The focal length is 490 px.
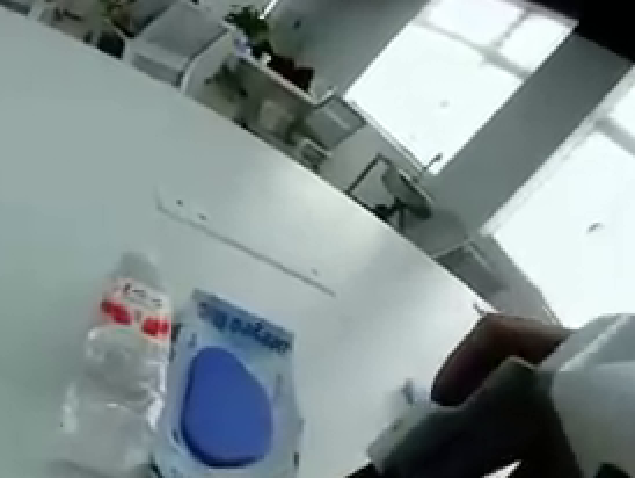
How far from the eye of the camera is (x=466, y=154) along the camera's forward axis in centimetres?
341.8

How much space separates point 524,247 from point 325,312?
8.544 feet

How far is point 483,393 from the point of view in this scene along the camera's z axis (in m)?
0.161

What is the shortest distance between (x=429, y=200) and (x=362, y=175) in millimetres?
537

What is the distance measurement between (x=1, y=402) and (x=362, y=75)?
16.387 ft

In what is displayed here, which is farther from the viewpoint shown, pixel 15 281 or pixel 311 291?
pixel 311 291

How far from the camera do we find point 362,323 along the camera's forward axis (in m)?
0.685

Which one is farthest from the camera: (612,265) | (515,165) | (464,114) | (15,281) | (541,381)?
(464,114)

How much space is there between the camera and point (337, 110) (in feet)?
11.326

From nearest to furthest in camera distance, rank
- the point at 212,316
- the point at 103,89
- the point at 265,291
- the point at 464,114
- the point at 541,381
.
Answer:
the point at 541,381 < the point at 212,316 < the point at 265,291 < the point at 103,89 < the point at 464,114

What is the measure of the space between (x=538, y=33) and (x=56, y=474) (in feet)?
13.836

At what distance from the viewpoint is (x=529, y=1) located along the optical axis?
3.545m

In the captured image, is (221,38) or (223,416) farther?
(221,38)

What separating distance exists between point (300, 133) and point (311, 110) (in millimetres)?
254

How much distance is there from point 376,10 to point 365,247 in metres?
4.926

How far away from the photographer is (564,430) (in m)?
0.137

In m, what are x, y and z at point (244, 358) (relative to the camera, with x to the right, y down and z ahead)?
(-0.060, 0.099, 0.393)

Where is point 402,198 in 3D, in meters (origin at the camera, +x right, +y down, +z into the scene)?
(0.570, -0.285, 3.275)

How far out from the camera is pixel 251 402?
0.352m

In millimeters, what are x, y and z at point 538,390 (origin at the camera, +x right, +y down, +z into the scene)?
(78, 48, 151)

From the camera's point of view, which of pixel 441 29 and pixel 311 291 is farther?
pixel 441 29

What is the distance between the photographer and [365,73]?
4.814m

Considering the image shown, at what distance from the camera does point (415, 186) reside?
130.74 inches
